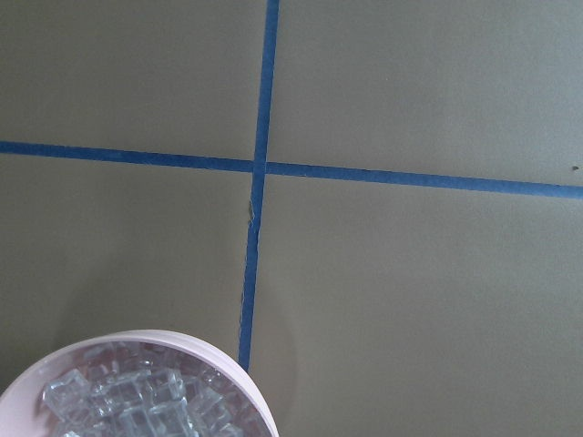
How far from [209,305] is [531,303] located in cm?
27.3

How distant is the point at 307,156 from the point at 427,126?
0.103m

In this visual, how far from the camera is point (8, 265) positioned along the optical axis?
35.9cm

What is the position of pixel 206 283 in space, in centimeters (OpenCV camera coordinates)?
(-7.3, 5.7, 35.8)

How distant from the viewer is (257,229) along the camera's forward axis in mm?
355

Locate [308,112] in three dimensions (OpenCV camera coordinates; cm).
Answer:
(1.3, -8.7, 35.0)

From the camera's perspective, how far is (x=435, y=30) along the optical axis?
0.346 m

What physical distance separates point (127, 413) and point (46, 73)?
0.920ft

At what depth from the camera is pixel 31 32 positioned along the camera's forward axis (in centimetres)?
35.0

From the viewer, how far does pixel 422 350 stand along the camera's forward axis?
35.9 centimetres

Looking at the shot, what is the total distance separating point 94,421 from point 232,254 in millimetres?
159

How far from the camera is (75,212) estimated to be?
0.357 m

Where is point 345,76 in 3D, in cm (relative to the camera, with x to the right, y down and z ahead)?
(4.4, -11.7, 34.9)

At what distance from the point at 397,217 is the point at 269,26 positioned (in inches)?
7.50

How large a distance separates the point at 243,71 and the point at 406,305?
0.785 ft

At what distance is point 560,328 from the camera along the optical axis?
35.7 centimetres

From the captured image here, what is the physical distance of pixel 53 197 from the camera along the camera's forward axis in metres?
0.356

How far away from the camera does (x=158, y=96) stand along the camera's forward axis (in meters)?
0.351
